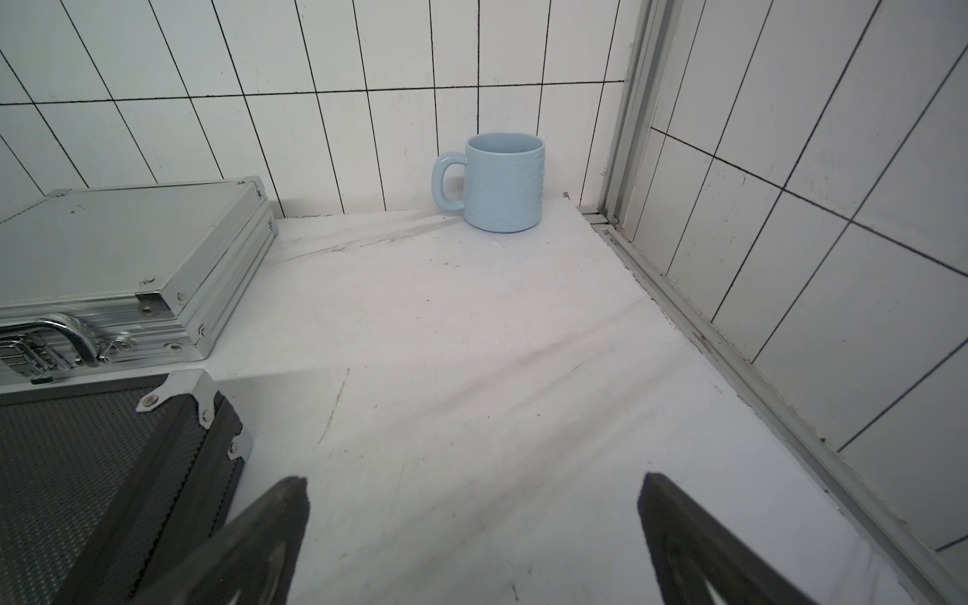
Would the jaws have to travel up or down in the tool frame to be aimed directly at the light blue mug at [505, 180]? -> up
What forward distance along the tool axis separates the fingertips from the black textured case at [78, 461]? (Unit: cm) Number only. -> 3.1
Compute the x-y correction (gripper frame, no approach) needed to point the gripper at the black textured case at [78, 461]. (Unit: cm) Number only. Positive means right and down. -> (-16.0, 2.7)
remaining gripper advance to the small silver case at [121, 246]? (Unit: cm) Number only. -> 19.2
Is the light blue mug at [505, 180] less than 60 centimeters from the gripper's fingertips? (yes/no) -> Yes.
